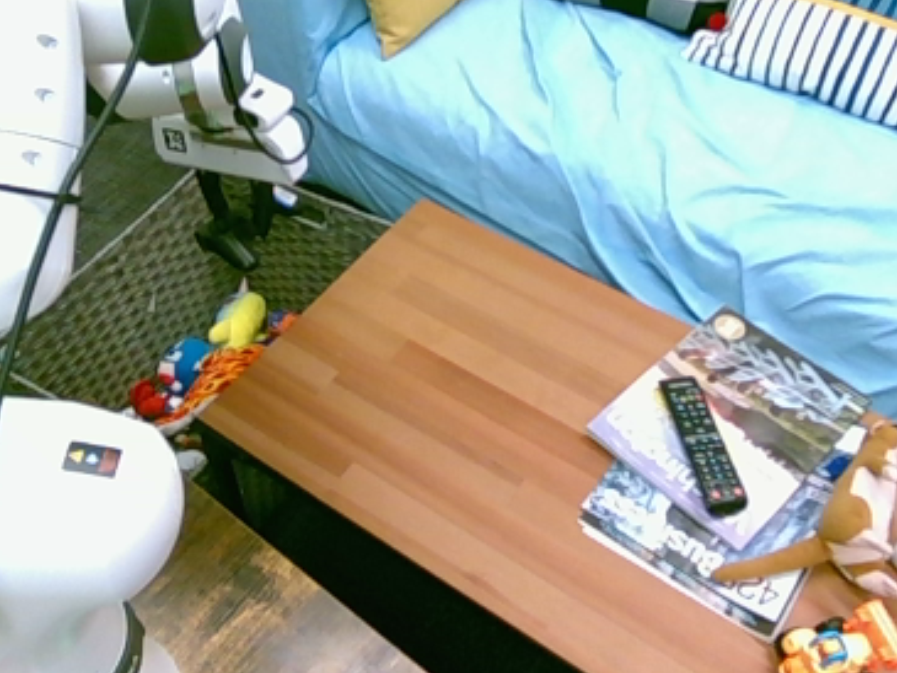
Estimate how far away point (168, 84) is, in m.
0.967
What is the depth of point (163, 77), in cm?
96.3
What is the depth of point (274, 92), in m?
1.106
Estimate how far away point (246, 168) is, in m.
1.148
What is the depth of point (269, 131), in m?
1.091
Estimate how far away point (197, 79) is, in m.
0.967
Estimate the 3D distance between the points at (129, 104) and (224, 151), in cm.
18.5
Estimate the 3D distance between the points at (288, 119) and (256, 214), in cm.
14.4
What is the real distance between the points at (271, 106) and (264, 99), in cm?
1.4
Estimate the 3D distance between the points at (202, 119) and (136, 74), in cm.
14.4
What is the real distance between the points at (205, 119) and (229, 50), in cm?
14.7
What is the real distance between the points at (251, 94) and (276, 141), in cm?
6.0
